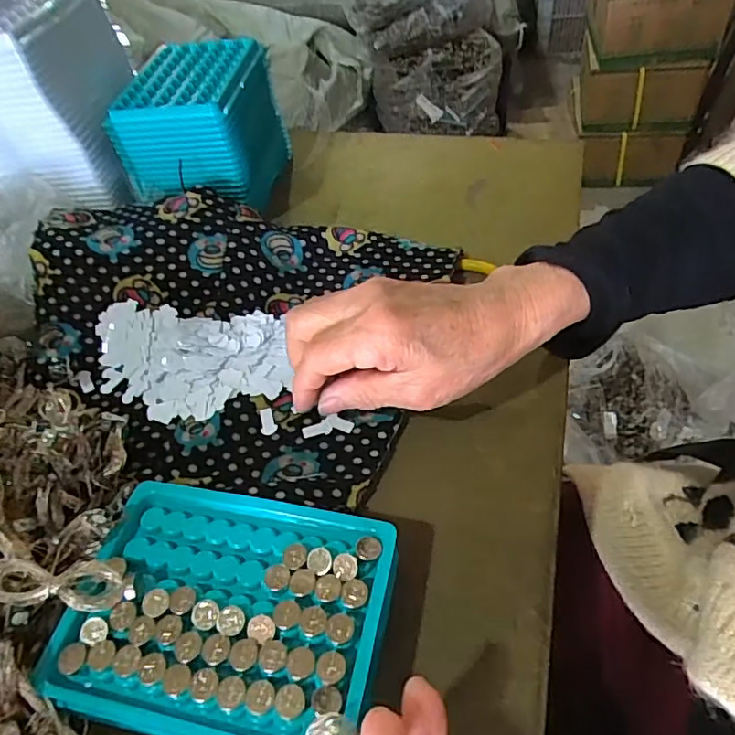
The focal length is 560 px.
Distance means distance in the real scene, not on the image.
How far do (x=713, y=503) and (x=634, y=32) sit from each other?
1.517 m

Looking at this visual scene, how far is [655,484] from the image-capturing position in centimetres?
37.4

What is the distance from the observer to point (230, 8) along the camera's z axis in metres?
1.698

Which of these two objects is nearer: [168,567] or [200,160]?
[168,567]

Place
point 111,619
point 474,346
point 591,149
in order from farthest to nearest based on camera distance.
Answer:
1. point 591,149
2. point 474,346
3. point 111,619

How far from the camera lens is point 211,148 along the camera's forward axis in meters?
0.414

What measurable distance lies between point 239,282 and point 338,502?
0.580 ft

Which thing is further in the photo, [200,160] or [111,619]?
[200,160]

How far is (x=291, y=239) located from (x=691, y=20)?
150.2cm

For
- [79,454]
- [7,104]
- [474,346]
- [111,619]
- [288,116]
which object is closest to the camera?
[111,619]

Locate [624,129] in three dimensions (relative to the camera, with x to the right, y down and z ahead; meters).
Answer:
(0.733, -0.679, 1.585)

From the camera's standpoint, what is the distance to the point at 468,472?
301 mm

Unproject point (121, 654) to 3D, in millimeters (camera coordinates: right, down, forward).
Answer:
(-99, 116, 225)

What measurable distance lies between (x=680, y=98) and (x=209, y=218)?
1.602 metres

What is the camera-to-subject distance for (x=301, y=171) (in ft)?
1.723

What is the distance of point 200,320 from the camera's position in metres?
0.378

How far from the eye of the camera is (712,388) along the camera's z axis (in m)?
0.926

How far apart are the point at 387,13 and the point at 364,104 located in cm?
22.8

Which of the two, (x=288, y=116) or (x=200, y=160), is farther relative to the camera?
(x=288, y=116)

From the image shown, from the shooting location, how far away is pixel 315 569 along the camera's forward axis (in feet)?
0.787

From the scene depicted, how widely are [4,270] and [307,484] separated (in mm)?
275

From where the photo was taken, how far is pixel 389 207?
484mm

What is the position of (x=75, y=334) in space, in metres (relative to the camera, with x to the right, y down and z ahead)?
(-0.199, -0.023, 0.379)
